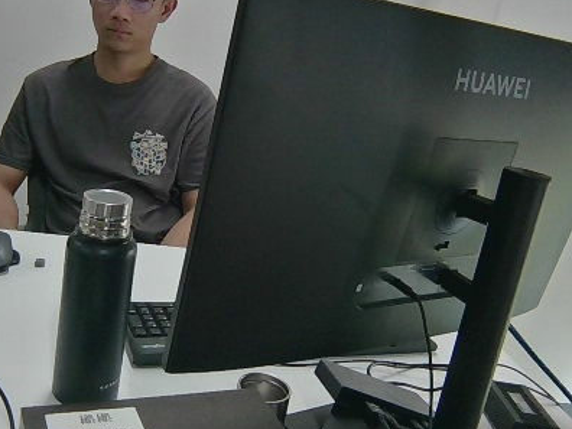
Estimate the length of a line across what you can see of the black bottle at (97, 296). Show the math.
Real size ~ 6.6 cm
Opposite edges: (62, 293), (129, 300)
Size in the image = sqrt((129 - 62)**2 + (300 - 293)**2) = 67 px
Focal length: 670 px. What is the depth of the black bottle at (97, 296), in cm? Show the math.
Distance from the camera = focal length * real size / size in the image = 670 * 6.6 / 67 = 66.0 cm
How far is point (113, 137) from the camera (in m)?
1.470
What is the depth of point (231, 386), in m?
0.786
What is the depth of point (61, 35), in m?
2.184
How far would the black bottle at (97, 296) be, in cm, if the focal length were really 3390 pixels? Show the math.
Distance from the camera = focal length * real size / size in the image = 3390 * 6.6 / 67 = 333.9 cm
